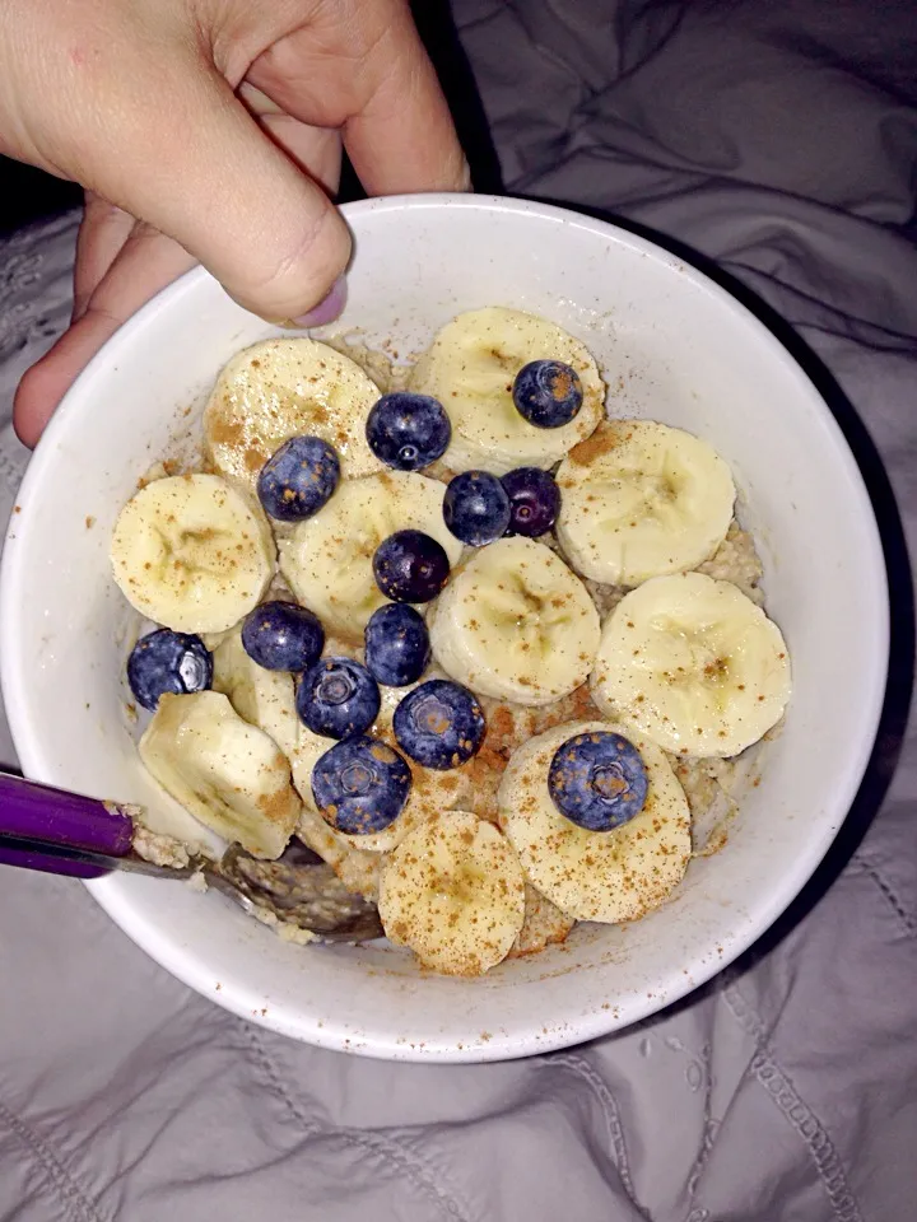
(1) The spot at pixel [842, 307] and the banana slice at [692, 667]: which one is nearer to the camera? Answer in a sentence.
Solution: Comparing the spot at pixel [842, 307] and the banana slice at [692, 667], the smaller distance from the camera belongs to the banana slice at [692, 667].
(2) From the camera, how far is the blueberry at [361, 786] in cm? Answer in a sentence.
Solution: The depth at the blueberry at [361, 786] is 23.9 centimetres.
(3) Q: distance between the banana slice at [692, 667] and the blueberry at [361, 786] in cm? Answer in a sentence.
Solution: The distance from the banana slice at [692, 667] to the blueberry at [361, 786] is 5.7 centimetres.
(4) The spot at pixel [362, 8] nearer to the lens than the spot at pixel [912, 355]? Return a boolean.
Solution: true
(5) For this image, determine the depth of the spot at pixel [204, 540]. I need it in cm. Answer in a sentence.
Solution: The z-distance from the camera to the spot at pixel [204, 540] is 24.8 centimetres.
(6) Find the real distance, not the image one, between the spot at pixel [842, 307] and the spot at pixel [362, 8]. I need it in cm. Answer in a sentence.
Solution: A string stretched from the spot at pixel [842, 307] to the spot at pixel [362, 8] would measure 12.1 centimetres.
